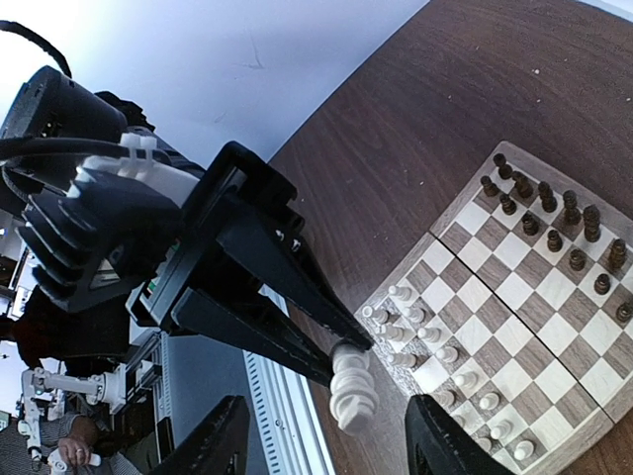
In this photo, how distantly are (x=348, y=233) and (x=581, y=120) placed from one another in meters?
0.364

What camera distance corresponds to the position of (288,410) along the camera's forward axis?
452 mm

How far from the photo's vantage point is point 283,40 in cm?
63.1

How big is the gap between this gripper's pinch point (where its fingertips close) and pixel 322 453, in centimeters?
37.5

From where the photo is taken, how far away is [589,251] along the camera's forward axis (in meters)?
0.241

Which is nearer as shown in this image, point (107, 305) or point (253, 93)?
point (253, 93)

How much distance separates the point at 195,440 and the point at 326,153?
0.594 metres

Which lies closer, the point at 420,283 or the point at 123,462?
the point at 420,283

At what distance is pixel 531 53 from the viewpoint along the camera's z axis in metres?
0.374

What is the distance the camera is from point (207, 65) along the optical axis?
0.624 metres

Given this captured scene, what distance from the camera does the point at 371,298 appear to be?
402 mm

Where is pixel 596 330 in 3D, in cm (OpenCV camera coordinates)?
(23.8, 8.2, 21.4)

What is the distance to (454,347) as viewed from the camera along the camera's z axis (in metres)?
0.306

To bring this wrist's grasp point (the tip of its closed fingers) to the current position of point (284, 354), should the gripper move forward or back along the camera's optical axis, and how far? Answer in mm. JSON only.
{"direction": "forward", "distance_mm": 44}

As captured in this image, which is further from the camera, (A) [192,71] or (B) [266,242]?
(A) [192,71]

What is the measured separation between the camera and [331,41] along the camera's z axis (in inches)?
25.95

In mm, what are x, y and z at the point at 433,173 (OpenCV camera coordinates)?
(152, -83, 434)

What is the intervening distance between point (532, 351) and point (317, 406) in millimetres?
290

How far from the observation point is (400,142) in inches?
19.65

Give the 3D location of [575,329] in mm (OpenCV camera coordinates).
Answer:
(223, 83, 229)

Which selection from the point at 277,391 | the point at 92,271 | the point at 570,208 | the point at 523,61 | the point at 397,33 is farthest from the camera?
the point at 397,33

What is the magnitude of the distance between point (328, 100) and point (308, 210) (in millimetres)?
269

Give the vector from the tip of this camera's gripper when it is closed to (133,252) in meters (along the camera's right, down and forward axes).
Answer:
(-0.061, -0.049, 0.002)

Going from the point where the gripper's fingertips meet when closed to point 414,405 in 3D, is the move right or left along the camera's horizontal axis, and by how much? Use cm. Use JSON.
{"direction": "right", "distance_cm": 2.6}

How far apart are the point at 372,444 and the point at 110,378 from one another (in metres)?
0.973

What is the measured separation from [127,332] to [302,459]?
153.7cm

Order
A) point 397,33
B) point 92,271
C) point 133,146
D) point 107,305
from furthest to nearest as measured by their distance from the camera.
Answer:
point 107,305, point 397,33, point 133,146, point 92,271
